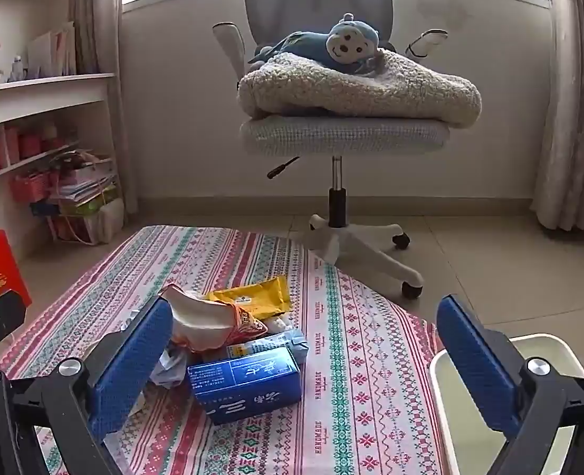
> Length of the straight line joining pixel (458, 15) and the white bin near (555, 352)?
135.1 cm
> closest to cam between pixel (458, 15) and the white bin near (555, 352)?
the white bin near (555, 352)
> please estimate depth for the office chair near (337, 123)
61.4 cm
> Pixel (536, 2) — depth?
88.4 cm
> Which has more distance from the camera: the blue box near (245, 378) or pixel (209, 123)?
pixel (209, 123)
> How far is pixel (81, 196) from where the picture was taken?
116.7 cm
> Calculate the distance from pixel (209, 123) to the office chair near (337, 123).
91.3 cm
> Along the viewing direction, how far away is pixel (86, 15)?
103.5 cm
